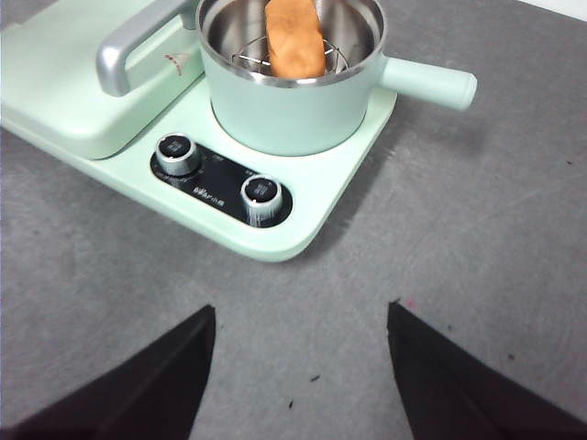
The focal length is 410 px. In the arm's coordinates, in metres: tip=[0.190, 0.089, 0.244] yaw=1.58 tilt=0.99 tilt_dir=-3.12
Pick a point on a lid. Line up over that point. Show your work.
Lid: at (56, 101)
Spot straight below the gripper: (302, 437)
Error right in the picture ≈ -0.210 m
Error up in the picture ≈ 0.239 m
Picture right, in the arm's axes = (cos(yaw), sin(yaw)) = (cos(1.58), sin(1.58)) = (-0.009, 1.000)
Picture up, in the arm's axes = (-sin(yaw), cos(yaw)) = (-1.000, -0.009)
Move = error right × picture right + error up × picture up = -0.210 × (-0.009, 1.000) + 0.239 × (-1.000, -0.009) = (-0.237, -0.212) m
Goal = tip + move = (0.190, 0.089) + (-0.237, -0.212) = (-0.047, -0.123) m
Length of the move = √((-0.237)² + (-0.212)²) = 0.318 m
Lined up already (within 0.02 m)? 0.318 ≥ 0.02, so no
